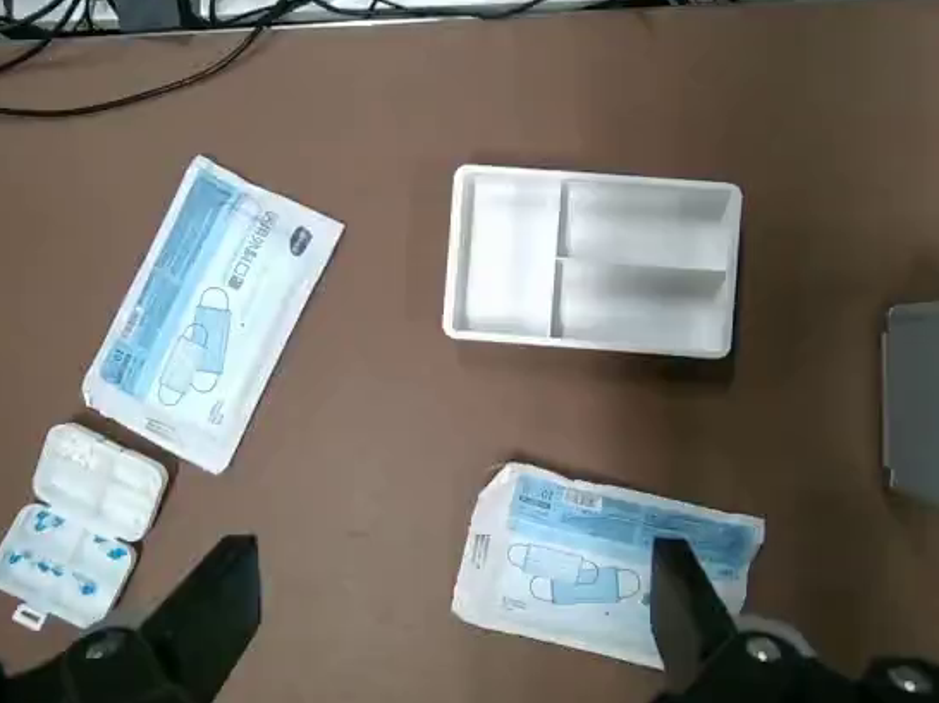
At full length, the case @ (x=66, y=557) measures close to 18.0 cm.
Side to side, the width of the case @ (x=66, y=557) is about 11.3 cm.
